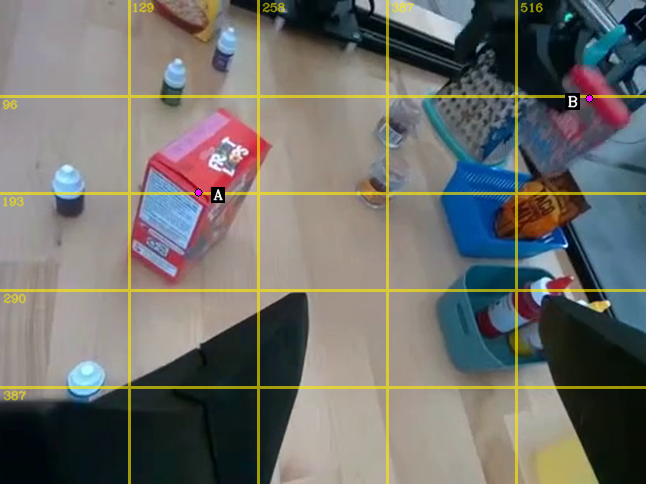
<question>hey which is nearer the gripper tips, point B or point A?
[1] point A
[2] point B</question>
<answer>[1]</answer>
